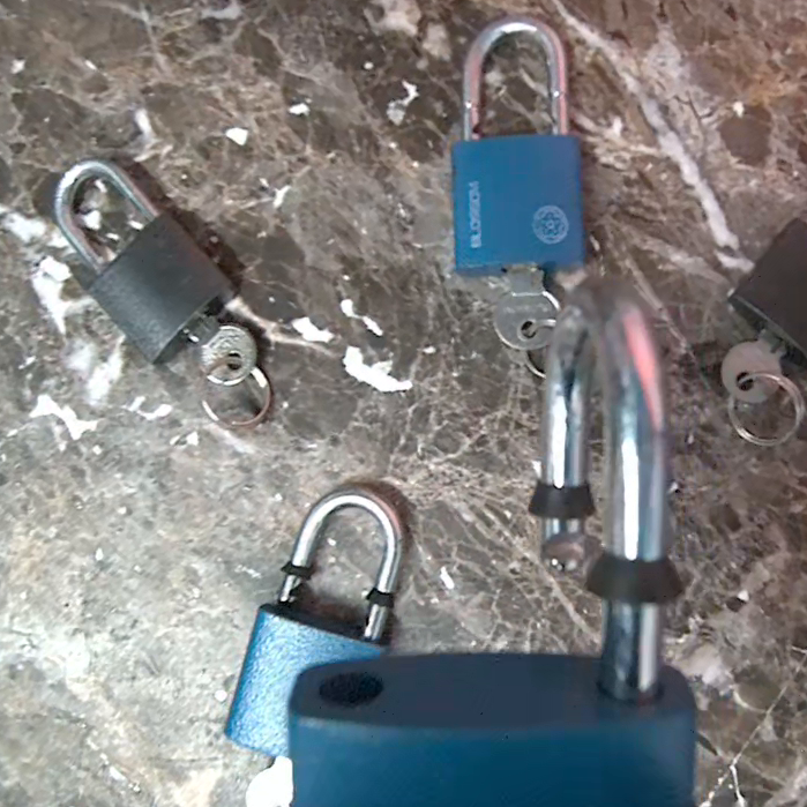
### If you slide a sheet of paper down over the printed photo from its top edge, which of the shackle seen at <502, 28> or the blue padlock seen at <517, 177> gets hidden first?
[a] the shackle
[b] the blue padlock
[a]

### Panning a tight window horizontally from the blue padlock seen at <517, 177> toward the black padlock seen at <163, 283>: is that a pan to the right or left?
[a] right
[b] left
[b]

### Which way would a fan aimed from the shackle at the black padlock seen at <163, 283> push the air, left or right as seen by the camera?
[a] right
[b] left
[b]

